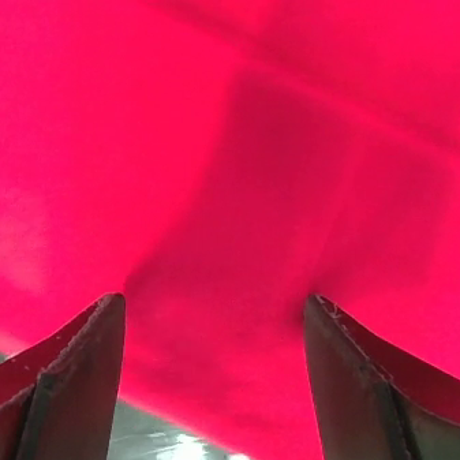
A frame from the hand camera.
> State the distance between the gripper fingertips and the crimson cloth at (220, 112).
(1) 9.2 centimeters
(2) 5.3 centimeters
(2) 5.3 centimeters
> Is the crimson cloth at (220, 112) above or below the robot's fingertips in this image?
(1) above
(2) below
(1) above
